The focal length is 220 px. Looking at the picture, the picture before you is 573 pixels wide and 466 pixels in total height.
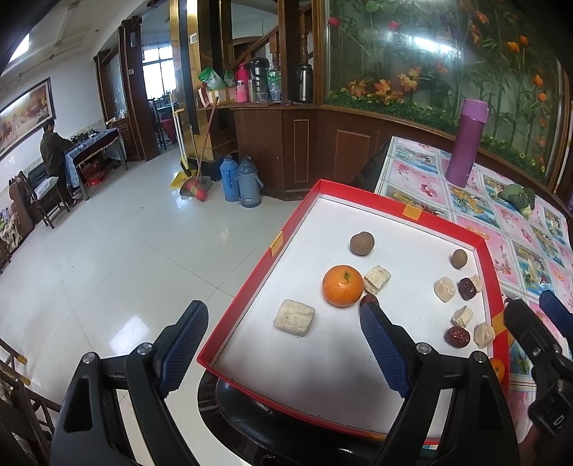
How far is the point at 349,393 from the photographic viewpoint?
0.422ft

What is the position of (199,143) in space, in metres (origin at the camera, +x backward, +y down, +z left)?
(-1.807, -0.925, 0.788)

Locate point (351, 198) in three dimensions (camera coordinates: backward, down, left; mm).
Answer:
(-286, -60, -91)

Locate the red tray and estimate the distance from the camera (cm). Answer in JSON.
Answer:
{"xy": [250, 283], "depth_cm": 17.5}

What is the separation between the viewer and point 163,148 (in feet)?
10.167

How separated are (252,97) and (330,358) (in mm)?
1746

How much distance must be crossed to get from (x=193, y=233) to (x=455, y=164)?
1.532 m

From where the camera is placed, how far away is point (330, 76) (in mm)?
1133

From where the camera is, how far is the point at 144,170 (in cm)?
254.1

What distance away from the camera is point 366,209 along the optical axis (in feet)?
0.928

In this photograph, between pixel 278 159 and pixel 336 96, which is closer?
pixel 336 96

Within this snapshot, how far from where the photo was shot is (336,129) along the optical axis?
4.217 feet

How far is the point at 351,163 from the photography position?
1.385 m

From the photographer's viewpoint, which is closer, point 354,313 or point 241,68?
point 354,313

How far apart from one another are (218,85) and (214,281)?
148.9 cm

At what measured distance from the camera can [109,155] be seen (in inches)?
104.95

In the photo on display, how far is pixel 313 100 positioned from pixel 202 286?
137.4cm

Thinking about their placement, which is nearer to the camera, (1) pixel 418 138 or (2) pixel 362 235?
(2) pixel 362 235

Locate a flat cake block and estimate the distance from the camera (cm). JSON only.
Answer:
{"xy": [294, 317], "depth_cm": 15.3}
